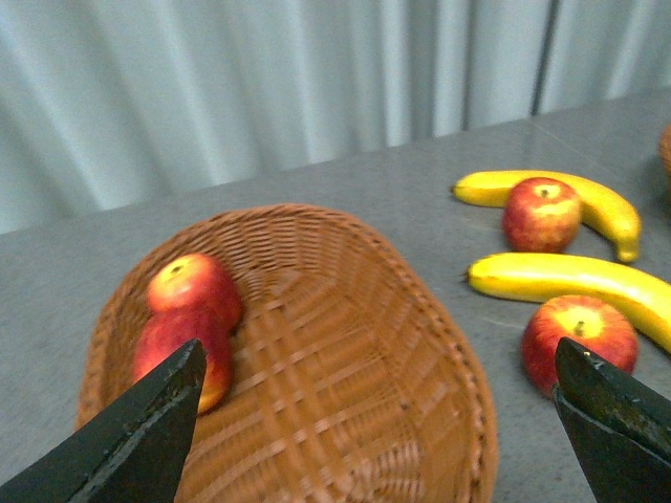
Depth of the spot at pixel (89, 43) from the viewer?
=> Close to 48.0 cm.
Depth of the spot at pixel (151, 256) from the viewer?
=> Close to 37.1 cm.
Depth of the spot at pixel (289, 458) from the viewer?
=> Close to 27.3 cm.
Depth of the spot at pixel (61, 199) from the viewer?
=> Close to 59.7 cm.
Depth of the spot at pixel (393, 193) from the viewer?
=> Close to 52.5 cm.
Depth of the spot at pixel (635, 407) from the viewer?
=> Close to 7.4 cm.
